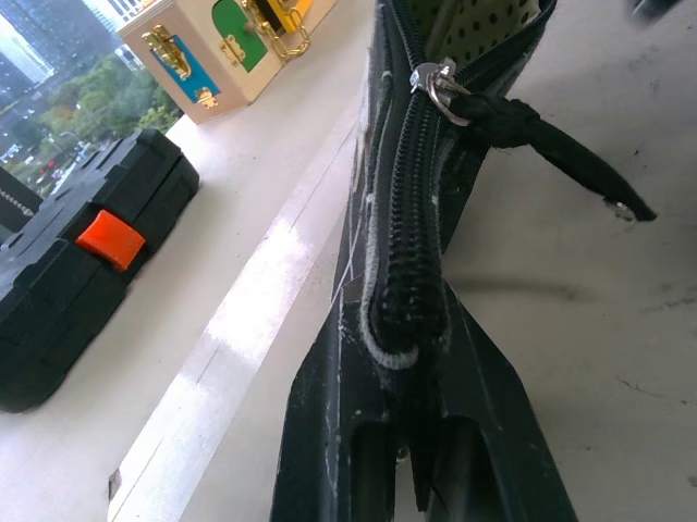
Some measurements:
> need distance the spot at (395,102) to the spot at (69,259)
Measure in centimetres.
~23.9 cm.
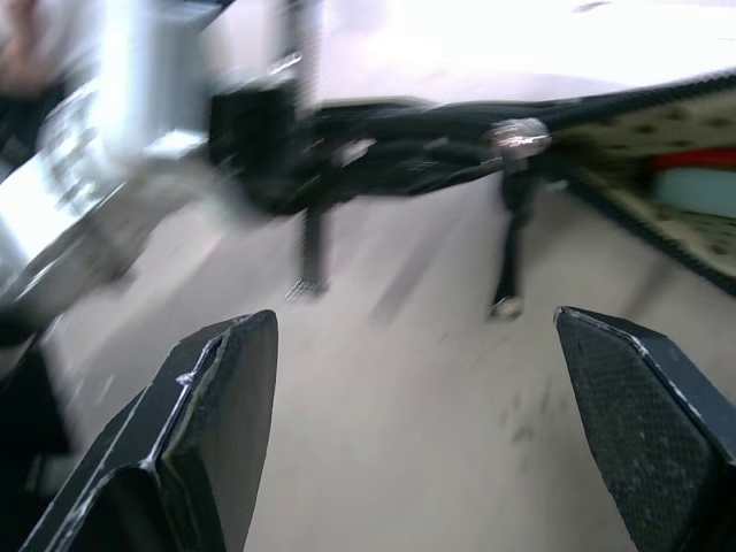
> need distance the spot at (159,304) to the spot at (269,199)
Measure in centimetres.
~20.0 cm.
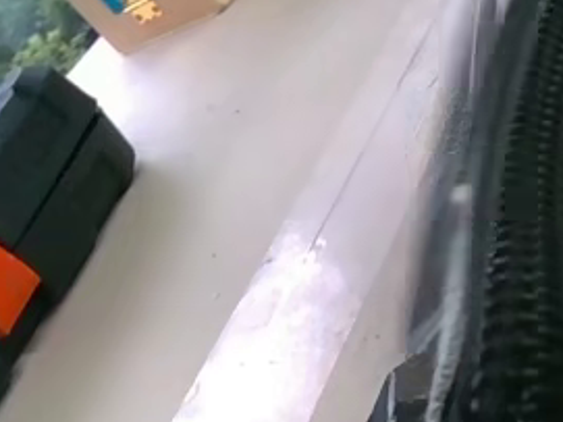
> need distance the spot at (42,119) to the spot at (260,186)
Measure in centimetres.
~9.7 cm.
